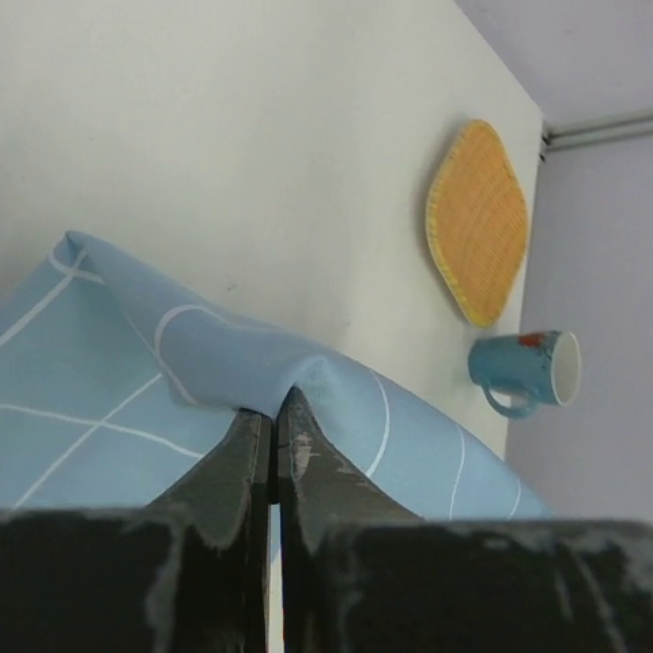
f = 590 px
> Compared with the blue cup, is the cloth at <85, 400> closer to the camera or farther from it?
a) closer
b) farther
a
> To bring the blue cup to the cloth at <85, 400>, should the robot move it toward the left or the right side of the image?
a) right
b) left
b
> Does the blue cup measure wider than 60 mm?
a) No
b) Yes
b
